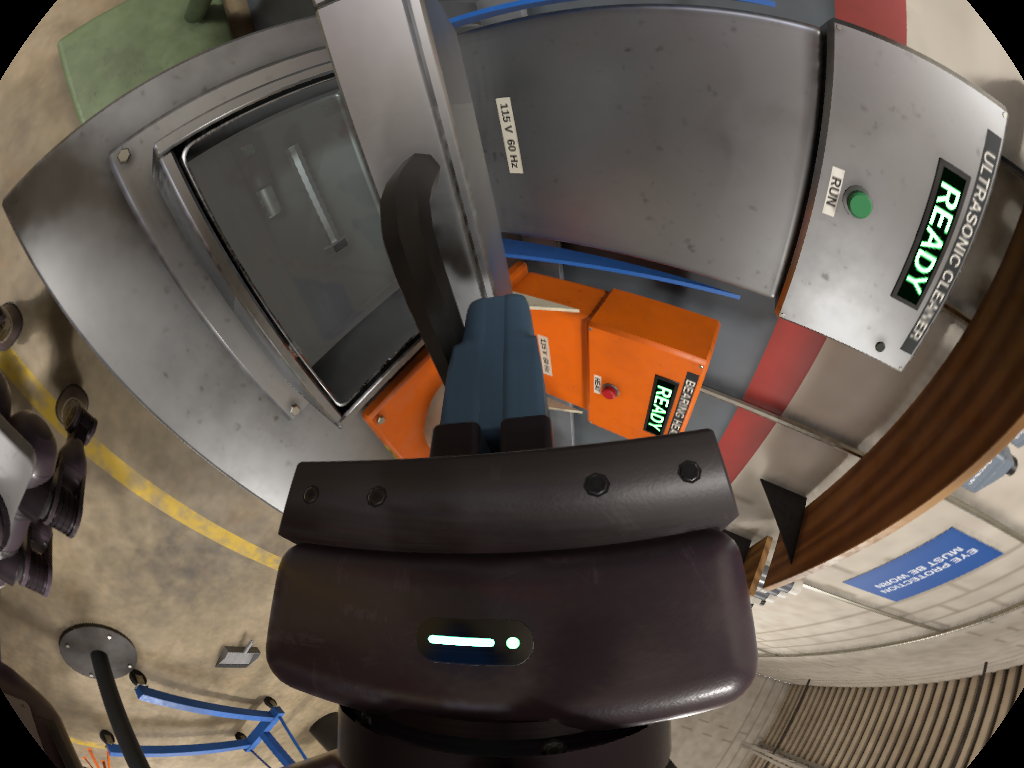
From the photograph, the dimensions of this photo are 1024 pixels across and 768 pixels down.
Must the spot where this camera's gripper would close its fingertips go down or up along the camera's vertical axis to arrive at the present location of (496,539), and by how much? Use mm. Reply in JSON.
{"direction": "down", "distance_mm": 44}

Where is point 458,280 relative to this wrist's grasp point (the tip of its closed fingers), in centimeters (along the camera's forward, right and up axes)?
(0.9, -2.0, 2.4)

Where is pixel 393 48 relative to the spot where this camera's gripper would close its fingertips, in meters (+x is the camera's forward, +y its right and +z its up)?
(-0.060, -0.034, 0.083)

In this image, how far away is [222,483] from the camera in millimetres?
1060

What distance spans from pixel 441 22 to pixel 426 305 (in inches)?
5.24

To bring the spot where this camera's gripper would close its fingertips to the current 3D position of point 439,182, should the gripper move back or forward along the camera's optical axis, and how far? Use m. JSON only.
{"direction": "back", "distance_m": 0.023}

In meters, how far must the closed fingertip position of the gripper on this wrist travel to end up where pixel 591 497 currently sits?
0.081

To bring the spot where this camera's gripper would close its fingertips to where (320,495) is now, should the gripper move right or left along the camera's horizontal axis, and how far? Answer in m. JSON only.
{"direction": "left", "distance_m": 0.040}

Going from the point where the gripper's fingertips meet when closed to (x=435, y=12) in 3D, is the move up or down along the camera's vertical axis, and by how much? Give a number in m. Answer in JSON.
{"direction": "up", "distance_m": 0.122}

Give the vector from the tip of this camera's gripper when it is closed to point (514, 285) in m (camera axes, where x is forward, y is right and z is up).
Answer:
(0.533, 0.007, 0.169)

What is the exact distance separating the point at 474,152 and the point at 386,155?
7.9cm

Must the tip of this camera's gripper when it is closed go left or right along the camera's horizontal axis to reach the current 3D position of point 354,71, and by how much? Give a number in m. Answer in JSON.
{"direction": "left", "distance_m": 0.047}

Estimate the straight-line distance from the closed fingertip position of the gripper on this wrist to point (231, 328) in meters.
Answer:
0.311

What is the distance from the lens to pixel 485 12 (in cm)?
23.4

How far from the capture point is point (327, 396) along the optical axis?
286 mm

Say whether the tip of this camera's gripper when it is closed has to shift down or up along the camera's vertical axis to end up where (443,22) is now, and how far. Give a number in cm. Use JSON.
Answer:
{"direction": "up", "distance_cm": 14.9}

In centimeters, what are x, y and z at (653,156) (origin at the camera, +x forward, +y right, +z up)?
(31.5, 15.4, 24.8)

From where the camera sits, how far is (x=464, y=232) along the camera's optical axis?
0.124 metres

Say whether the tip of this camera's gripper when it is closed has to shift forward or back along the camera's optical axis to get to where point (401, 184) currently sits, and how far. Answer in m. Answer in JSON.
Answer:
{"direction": "back", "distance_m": 0.052}

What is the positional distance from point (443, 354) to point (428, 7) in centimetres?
11.7
